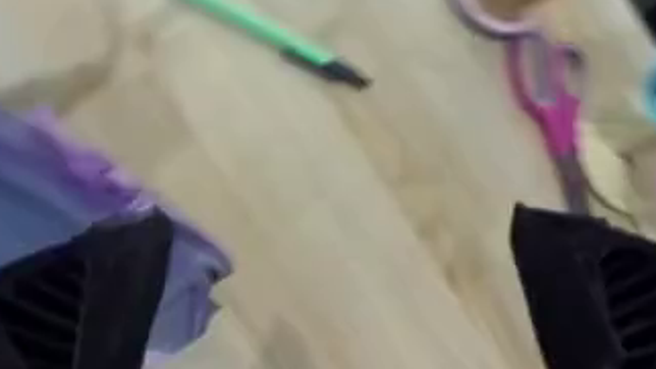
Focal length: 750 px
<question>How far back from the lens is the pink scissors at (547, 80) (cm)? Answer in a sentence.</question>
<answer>It's about 58.3cm away.</answer>
